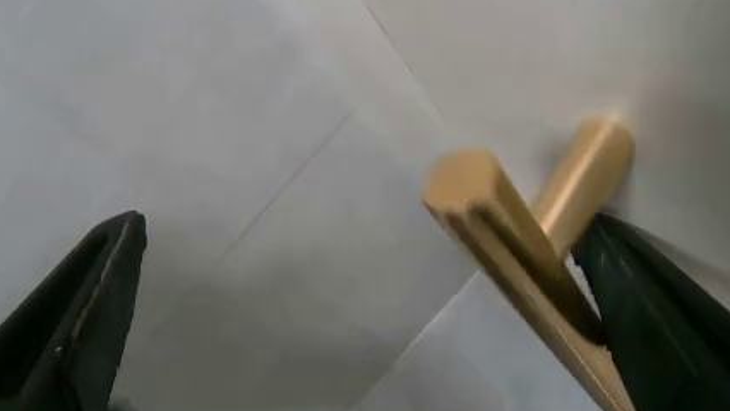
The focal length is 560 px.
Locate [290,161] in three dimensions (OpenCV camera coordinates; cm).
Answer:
(-9.0, -5.1, 65.8)

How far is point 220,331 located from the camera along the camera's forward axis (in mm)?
730

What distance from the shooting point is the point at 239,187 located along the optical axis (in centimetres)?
64.2

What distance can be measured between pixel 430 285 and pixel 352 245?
0.556 ft

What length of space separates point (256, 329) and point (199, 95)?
34.1 cm

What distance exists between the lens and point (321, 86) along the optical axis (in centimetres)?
63.2

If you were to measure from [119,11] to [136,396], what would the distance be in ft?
1.65

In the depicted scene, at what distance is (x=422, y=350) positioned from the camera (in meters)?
0.91

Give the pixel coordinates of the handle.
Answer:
(525, 256)

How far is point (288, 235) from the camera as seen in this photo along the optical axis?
704mm

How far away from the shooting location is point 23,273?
1.883 ft

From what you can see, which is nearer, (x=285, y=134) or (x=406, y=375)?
(x=285, y=134)

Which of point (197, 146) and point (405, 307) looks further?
point (405, 307)

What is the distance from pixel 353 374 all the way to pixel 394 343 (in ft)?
0.27

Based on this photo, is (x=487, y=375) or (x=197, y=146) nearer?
(x=197, y=146)

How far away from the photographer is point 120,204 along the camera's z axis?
58.2cm

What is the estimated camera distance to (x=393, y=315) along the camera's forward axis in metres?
0.85

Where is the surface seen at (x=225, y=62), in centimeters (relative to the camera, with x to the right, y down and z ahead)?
(-14.6, -14.7, 57.2)
